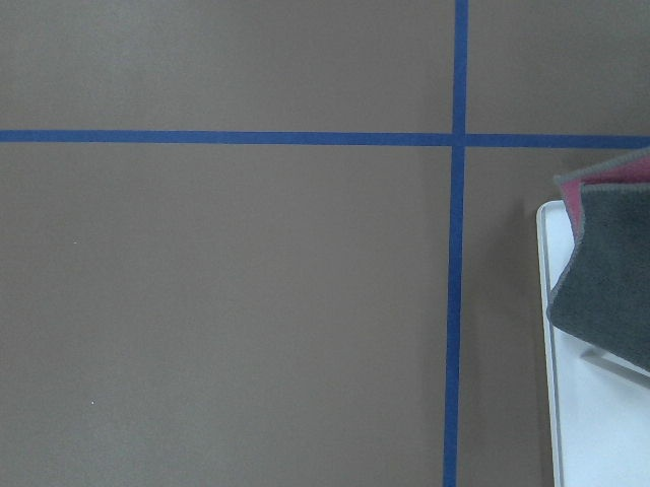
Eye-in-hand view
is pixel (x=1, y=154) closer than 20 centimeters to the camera Nope.
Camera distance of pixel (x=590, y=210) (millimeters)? The camera sees pixel (x=590, y=210) at a depth of 301 millimeters.
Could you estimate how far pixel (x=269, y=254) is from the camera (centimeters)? Pixel (x=269, y=254) appears at a camera distance of 37.6 centimeters.
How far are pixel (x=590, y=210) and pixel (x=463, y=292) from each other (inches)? The distance separating pixel (x=590, y=210) and pixel (x=463, y=292) is roughly 4.2 inches.
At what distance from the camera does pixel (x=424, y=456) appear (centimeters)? In camera coordinates, pixel (x=424, y=456) has a depth of 36.4 centimeters.
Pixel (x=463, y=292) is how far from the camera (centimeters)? Pixel (x=463, y=292) has a depth from the camera of 36.4 centimeters.
